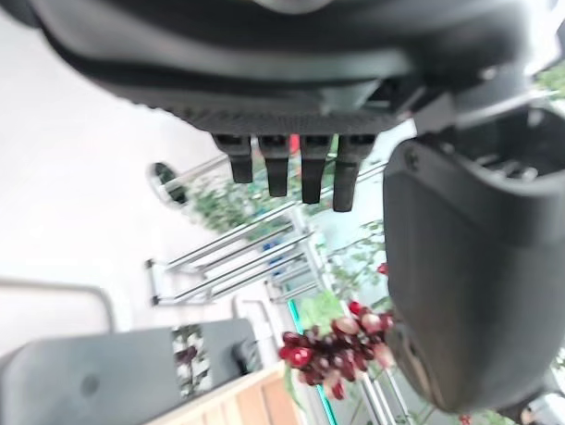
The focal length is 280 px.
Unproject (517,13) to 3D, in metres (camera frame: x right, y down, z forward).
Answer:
(0.036, -0.030, 0.042)

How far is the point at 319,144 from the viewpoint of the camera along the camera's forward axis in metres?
0.105

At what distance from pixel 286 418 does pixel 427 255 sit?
65.9 centimetres

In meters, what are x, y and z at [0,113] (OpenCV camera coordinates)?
(-0.810, -0.283, 0.832)

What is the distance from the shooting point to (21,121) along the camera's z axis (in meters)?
0.888

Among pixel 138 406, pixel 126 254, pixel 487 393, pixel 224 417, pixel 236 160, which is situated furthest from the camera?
pixel 126 254

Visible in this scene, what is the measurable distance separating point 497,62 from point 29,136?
119.1cm

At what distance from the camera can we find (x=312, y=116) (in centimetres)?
6.8

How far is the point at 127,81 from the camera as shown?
0.058 m

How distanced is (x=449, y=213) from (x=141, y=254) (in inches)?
49.33

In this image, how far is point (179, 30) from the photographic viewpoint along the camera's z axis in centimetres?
4.9

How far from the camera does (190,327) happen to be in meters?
0.597

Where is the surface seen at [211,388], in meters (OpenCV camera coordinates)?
(-0.147, 0.363, 0.572)

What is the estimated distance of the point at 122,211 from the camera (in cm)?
114.5

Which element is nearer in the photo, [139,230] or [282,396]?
[282,396]

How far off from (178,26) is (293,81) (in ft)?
0.070

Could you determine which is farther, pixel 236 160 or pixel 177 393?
pixel 177 393

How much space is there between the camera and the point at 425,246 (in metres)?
0.063

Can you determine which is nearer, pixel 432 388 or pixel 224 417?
pixel 432 388

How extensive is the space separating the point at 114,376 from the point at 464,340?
48.3 centimetres

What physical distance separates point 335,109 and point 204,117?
0.033 metres

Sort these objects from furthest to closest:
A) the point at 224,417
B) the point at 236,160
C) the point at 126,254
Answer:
the point at 126,254
the point at 224,417
the point at 236,160

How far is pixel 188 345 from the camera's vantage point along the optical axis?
56.4cm
